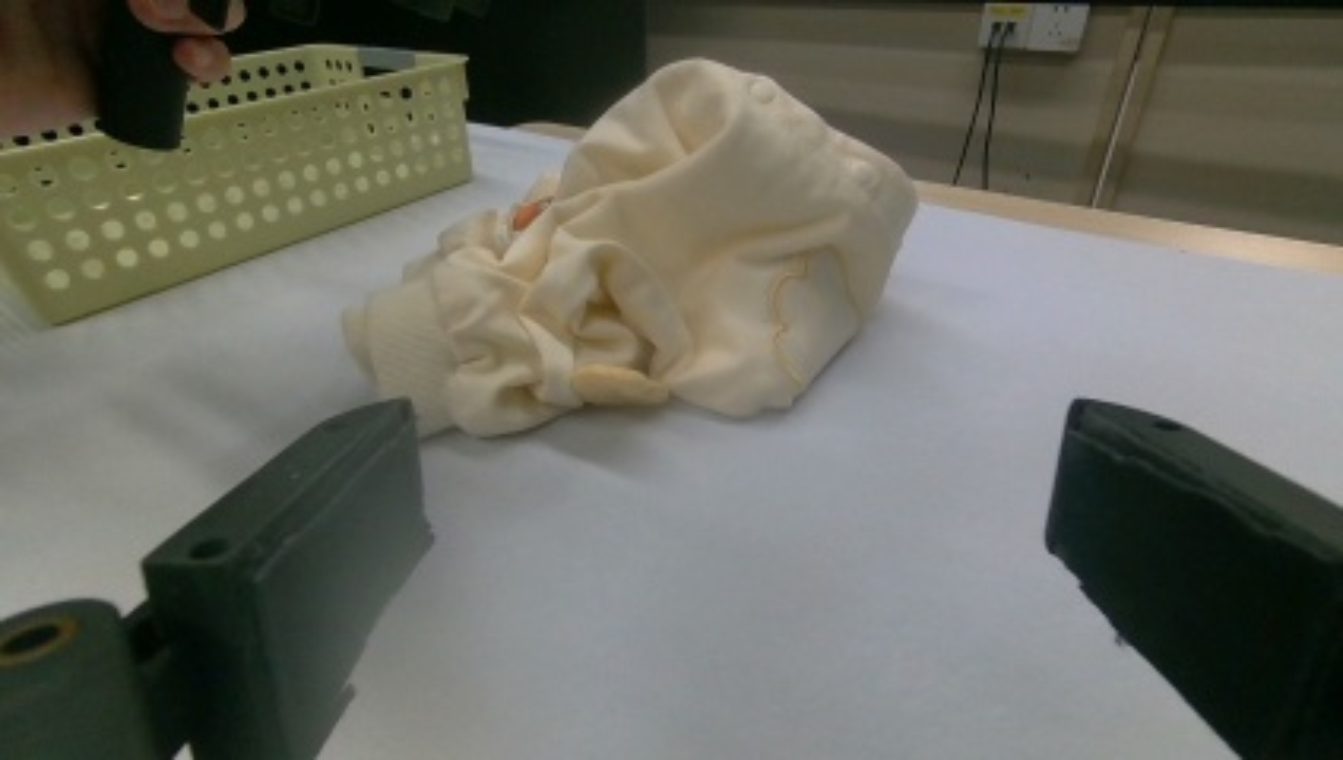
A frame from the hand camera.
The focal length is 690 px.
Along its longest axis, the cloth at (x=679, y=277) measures 17.9 centimetres.
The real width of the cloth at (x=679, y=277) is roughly 11.8 centimetres.
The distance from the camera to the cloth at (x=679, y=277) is 26.3 centimetres.
